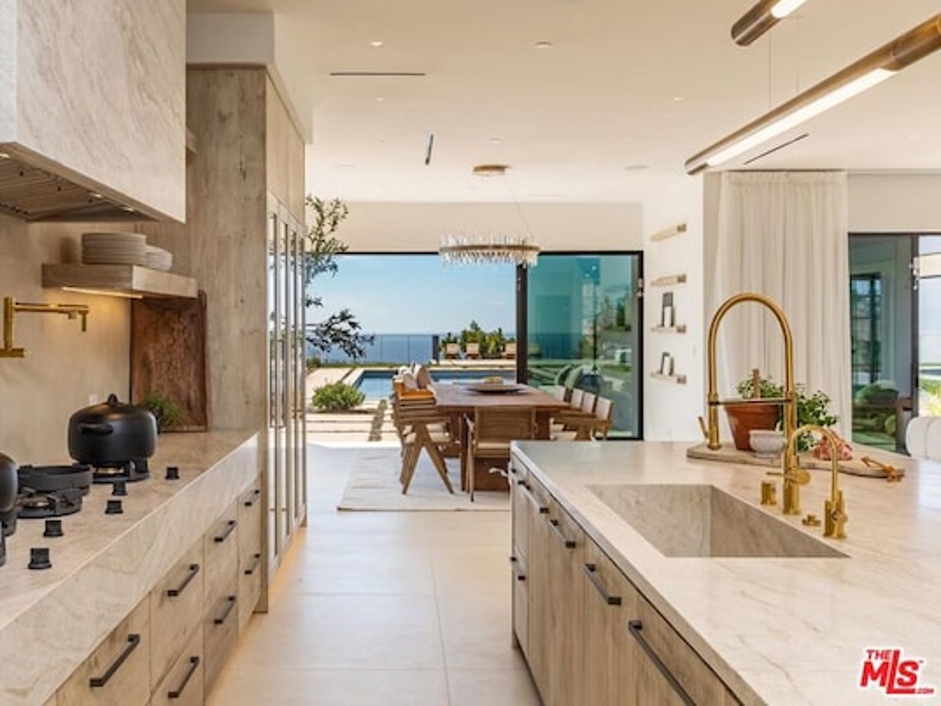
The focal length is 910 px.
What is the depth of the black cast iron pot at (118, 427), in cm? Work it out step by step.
Edge pixels: (67, 431), (158, 431)
Physical size ≈ 28.6 cm
Apparent size = 158 − 67 = 91 px
Distance from the camera = focal length × physical size / apparent size = 910 × 28.6 / 91 = 286.0 cm
